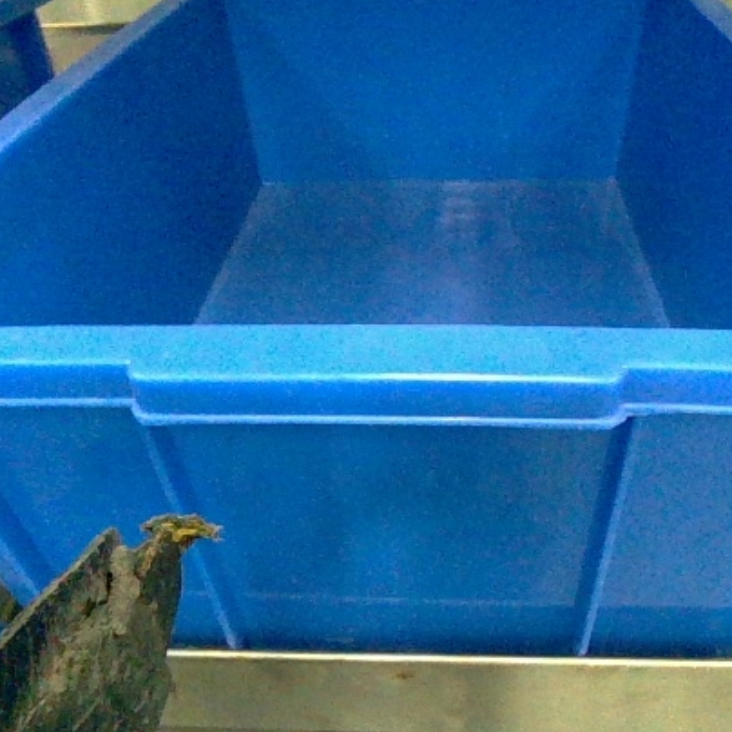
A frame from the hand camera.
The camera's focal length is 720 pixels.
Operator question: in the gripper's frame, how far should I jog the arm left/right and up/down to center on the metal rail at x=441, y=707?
Left 0.4 centimetres and down 17.5 centimetres.
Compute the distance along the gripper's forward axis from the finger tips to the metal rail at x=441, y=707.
10.6 centimetres.
